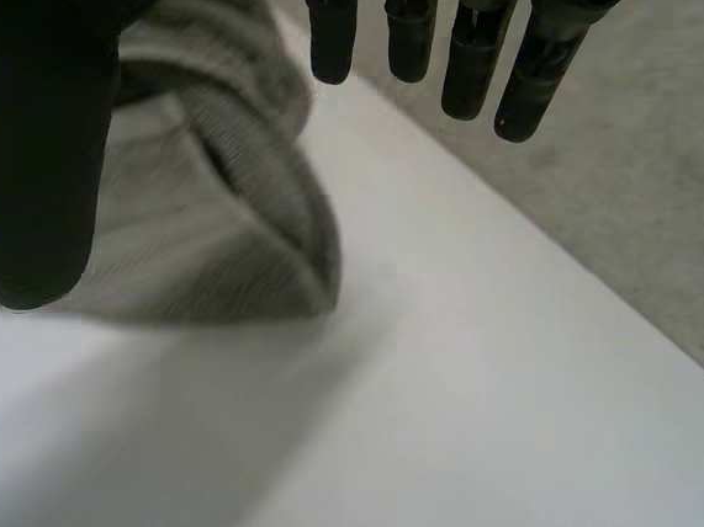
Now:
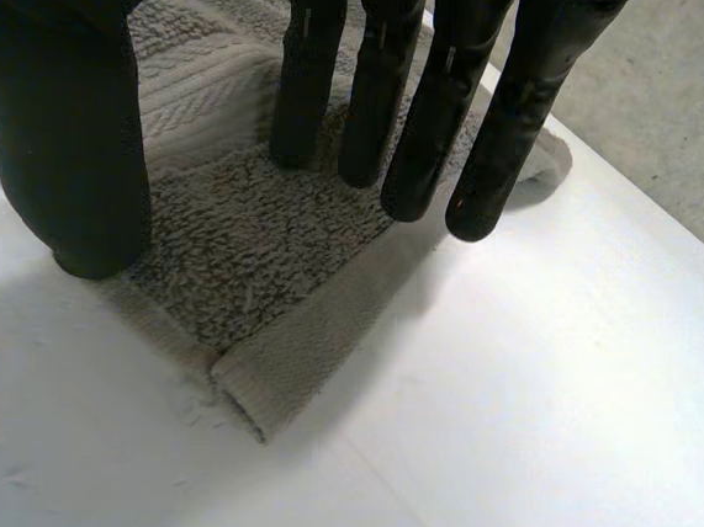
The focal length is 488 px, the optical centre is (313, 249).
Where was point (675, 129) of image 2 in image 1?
[650, 252]
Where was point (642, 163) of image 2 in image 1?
[624, 277]
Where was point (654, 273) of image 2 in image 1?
[636, 390]
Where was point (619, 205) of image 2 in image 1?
[605, 321]
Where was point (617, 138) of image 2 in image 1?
[601, 255]
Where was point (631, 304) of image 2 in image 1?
[617, 426]
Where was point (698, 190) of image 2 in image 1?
[673, 303]
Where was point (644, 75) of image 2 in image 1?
[621, 205]
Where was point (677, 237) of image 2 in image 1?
[657, 346]
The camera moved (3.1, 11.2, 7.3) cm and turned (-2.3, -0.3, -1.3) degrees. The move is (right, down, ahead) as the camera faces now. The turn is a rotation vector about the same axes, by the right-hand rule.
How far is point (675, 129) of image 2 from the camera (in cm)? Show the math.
In image 1: (650, 252)
Lens distortion: small
With the camera's turn undone = (650, 252) rotated by (2.3, 0.3, 1.3) degrees = (654, 240)
Parallax in y = 240 − 129 = 111 px
Pixels from centre = 240 − 249 = -9 px
Depth = (focal length × move down − pixels from centre × move ahead) / parallax = (488 × 11.2 − (-9) × 7.3) / 111 = (5465.6 − (-65.7)) / 111 = 5531.3 / 111 = 49.8 cm
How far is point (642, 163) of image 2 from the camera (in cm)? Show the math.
In image 1: (624, 277)
Lens distortion: small
With the camera's turn undone = (624, 277) rotated by (2.3, 0.3, 1.3) degrees = (627, 265)
Parallax in y = 265 − 163 = 102 px
Pixels from centre = 265 − 249 = 16 px
Depth = (focal length × move down − pixels from centre × move ahead) / parallax = (488 × 11.2 − 16 × 7.3) / 102 = (5465.6 − 116.8) / 102 = 5348.8 / 102 = 52.4 cm
